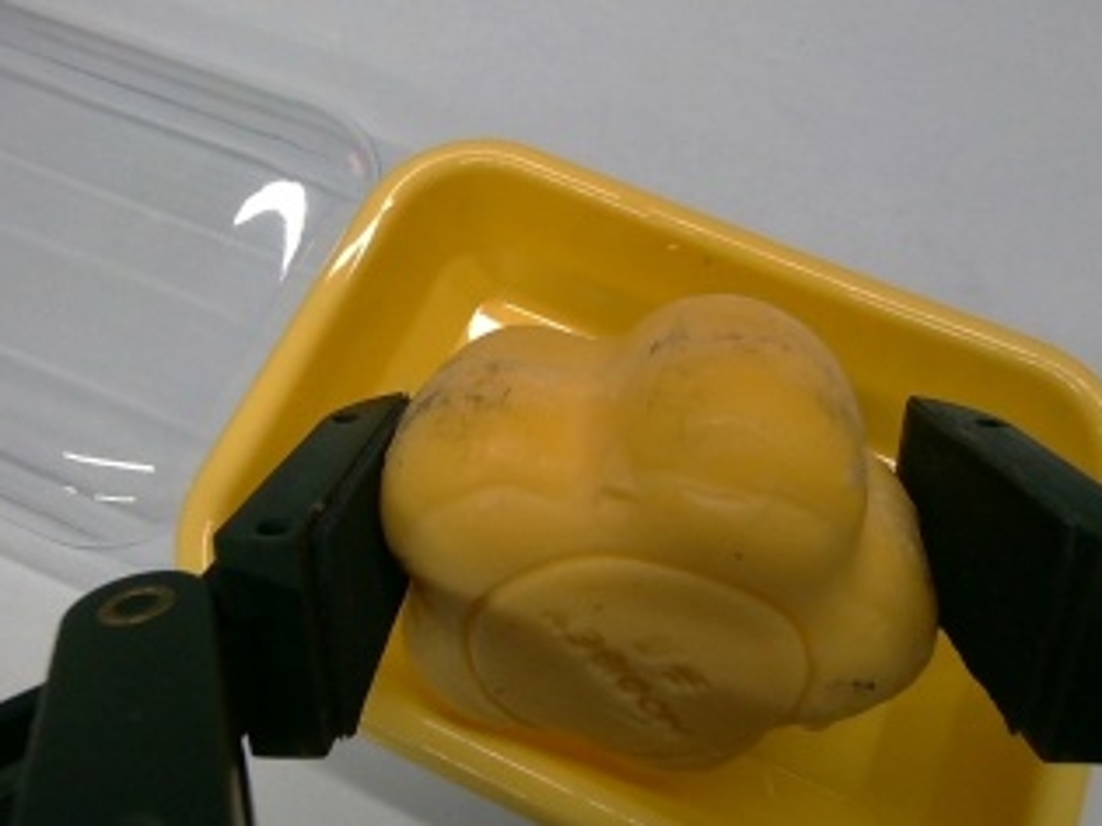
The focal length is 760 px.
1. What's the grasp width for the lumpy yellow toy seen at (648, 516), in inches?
2.2
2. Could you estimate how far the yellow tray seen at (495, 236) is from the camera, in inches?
5.5
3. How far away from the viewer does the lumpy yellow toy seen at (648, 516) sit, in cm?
6.8
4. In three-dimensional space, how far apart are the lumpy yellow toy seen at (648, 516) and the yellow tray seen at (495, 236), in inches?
3.4
